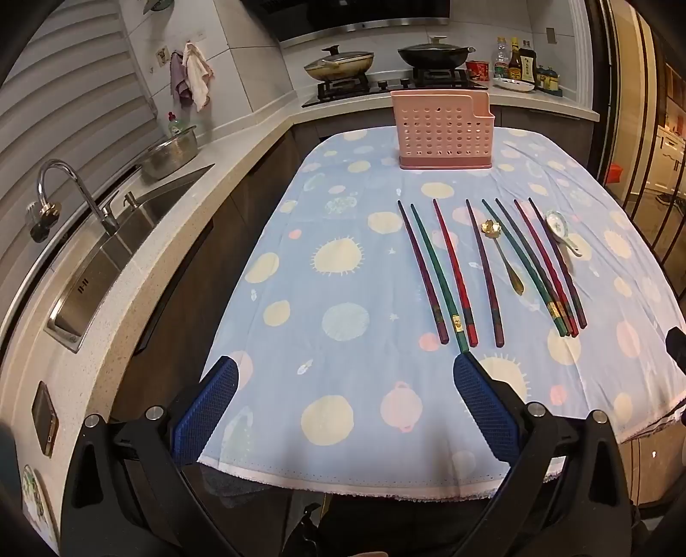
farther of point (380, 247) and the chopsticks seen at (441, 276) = point (380, 247)
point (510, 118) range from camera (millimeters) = 714
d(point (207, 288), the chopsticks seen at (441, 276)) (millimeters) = 417
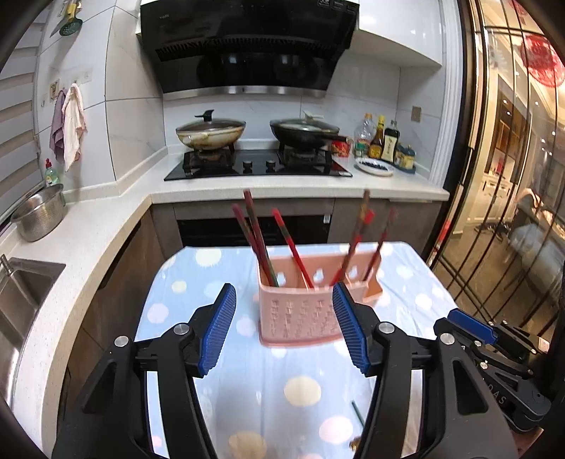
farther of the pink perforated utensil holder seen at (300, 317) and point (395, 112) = point (395, 112)
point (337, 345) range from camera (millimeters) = 323
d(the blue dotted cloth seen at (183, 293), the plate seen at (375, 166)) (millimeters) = 967
